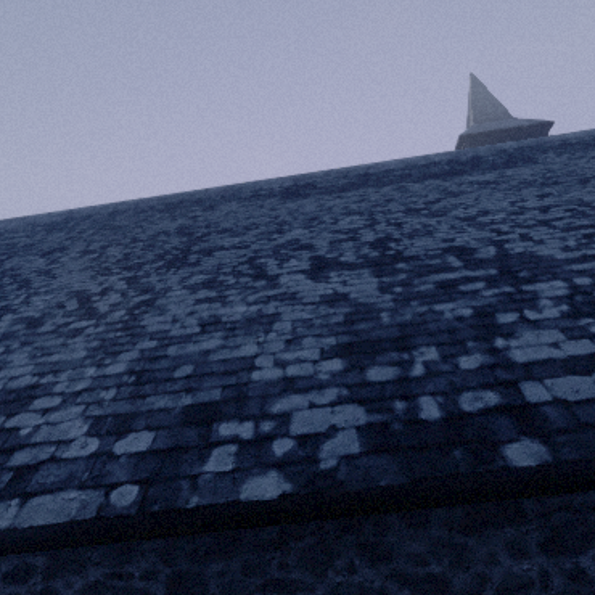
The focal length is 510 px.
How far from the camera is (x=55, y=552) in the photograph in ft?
14.9

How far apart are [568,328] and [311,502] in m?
3.14

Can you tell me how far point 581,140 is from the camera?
1107 centimetres

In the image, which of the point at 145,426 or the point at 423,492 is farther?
the point at 145,426

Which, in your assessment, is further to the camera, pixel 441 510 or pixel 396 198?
pixel 396 198

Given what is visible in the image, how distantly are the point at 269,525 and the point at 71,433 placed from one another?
2.34 meters

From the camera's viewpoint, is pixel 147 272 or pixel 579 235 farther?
pixel 147 272

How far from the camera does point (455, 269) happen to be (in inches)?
270

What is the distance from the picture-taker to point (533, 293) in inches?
236

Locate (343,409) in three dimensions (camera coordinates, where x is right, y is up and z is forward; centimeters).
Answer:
(43, -99, 490)

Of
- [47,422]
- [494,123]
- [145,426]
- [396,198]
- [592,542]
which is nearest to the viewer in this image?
[592,542]

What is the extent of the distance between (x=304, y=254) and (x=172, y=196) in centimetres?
553

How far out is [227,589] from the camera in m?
4.26

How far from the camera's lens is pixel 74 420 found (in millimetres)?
5485

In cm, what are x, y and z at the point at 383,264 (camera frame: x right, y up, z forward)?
(124, 51, 735)

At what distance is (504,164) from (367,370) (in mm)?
7784

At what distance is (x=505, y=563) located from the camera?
13.2 ft

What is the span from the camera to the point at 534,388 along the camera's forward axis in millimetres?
4665

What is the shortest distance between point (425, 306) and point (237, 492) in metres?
3.04

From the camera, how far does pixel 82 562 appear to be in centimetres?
446

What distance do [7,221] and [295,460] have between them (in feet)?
37.8

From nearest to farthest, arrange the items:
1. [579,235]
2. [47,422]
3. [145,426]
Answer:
1. [145,426]
2. [47,422]
3. [579,235]

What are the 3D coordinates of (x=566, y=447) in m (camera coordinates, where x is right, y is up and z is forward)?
(2.05, -1.11, 4.06)
